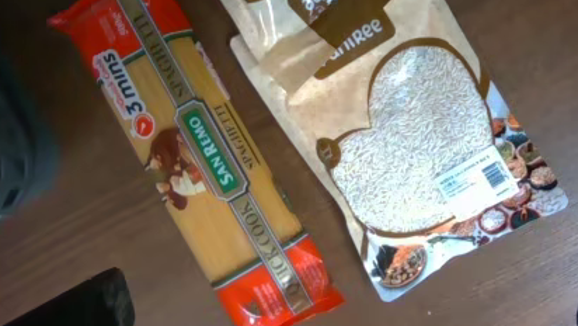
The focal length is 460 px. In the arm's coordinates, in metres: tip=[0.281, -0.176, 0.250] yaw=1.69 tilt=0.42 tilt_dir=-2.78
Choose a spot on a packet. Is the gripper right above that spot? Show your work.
Packet: at (125, 23)
Spot straight below the gripper: (394, 169)
Offset right in the image ≈ -0.202 m
Offset up in the image ≈ 0.108 m
Image right, in the arm's axes = (cos(yaw), sin(yaw)) = (cos(1.69), sin(1.69)) = (-0.119, 0.993)
Image up, in the arm's axes = (-sin(yaw), cos(yaw)) = (-0.993, -0.119)
Move = offset right × image right + offset up × image up = -0.202 × (-0.119, 0.993) + 0.108 × (-0.993, -0.119) = (-0.083, -0.213) m
Target = tip + move = (0.281, -0.176) + (-0.083, -0.213) = (0.198, -0.389) m
Length of the move = √((-0.083)² + (-0.213)²) = 0.229 m
Lined up (within 0.02 m)? 0.229 ≥ 0.02, so no
